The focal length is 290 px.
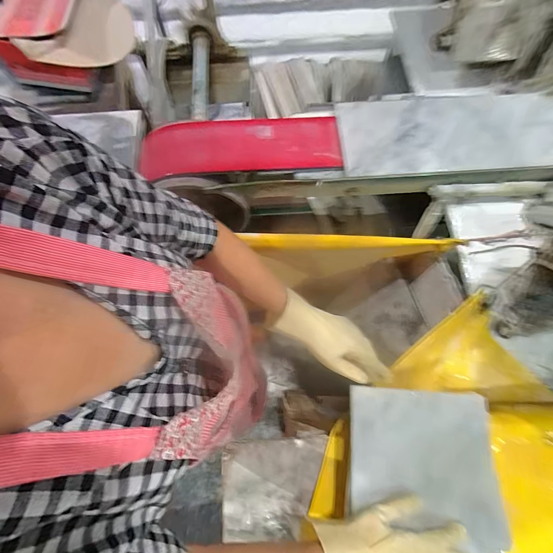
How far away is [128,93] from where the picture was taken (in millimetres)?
1021

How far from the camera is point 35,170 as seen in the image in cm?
18.0

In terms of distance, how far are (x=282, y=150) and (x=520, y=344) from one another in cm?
64.1

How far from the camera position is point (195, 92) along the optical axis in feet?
2.85

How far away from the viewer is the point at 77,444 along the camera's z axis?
168mm

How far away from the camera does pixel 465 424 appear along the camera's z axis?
1.361 ft

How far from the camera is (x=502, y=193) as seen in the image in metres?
0.66

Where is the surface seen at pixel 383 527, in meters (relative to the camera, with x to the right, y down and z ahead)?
(0.133, 0.312, 0.357)

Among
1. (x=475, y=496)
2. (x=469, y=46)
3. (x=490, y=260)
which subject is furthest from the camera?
(x=469, y=46)

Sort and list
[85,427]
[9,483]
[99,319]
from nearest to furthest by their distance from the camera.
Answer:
[9,483] → [85,427] → [99,319]

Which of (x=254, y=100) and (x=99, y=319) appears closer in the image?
(x=99, y=319)

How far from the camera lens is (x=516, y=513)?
42.9 cm

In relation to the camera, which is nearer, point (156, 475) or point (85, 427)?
point (85, 427)

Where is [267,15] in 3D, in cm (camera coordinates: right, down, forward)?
(-6.0, -180.4, 198.9)

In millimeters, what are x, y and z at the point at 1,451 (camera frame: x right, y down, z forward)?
(-134, 85, 140)

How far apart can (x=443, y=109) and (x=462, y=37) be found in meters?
0.26

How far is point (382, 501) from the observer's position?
38.5cm

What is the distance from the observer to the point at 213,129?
640 millimetres

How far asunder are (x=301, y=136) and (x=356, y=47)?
1.84 meters

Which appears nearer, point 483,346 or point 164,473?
point 164,473

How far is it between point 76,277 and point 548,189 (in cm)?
89.7

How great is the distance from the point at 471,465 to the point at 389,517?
0.14 meters

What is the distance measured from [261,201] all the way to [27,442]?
83.1 cm
